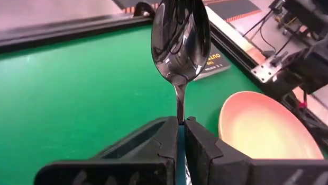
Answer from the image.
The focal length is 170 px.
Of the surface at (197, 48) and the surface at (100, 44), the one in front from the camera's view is the surface at (197, 48).
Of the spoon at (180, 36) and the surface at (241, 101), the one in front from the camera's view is the spoon at (180, 36).
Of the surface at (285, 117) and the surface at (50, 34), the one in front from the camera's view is the surface at (50, 34).
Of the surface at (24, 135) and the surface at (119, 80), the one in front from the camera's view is the surface at (24, 135).
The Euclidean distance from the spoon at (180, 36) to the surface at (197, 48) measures 0.5 in.
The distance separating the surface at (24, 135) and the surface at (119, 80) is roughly 7.0 in.
